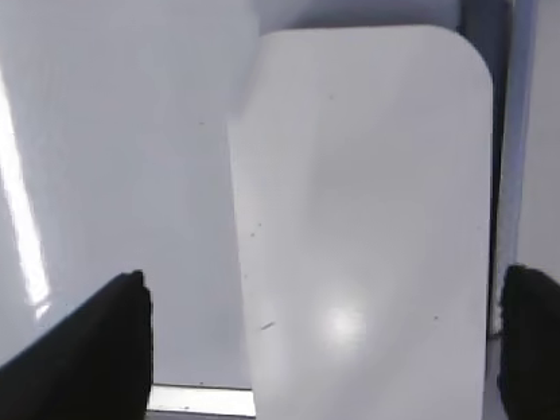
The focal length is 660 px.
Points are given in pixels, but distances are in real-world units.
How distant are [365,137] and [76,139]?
9.1 centimetres

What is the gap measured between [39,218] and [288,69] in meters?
0.102

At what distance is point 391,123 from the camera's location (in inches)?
5.93

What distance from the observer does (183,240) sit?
0.205 m

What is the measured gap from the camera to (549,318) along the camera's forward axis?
9.6 centimetres

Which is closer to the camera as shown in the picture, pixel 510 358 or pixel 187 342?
pixel 510 358

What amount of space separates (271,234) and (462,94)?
0.058 metres

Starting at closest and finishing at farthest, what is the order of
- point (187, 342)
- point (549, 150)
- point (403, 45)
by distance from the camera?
point (403, 45) < point (549, 150) < point (187, 342)

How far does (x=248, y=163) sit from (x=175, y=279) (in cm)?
6.5

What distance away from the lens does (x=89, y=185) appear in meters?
0.202

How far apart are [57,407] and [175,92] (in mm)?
117

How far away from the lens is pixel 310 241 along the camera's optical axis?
0.165 metres

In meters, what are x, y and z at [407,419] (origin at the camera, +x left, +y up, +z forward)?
(-0.035, -0.057, 0.181)

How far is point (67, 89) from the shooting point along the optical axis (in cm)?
19.1

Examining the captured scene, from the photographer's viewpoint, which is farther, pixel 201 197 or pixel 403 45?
pixel 201 197

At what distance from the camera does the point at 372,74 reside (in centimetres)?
14.7

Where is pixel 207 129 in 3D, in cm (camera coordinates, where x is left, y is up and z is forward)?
(2.0, 2.3, 18.8)

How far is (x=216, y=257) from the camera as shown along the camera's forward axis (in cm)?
20.5

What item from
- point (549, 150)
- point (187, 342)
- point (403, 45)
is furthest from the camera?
point (187, 342)

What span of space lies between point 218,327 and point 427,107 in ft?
0.344

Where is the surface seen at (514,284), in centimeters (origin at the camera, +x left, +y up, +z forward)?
(-3.9, -1.3, 11.0)

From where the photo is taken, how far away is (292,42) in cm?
14.8

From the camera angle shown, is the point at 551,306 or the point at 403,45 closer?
the point at 551,306
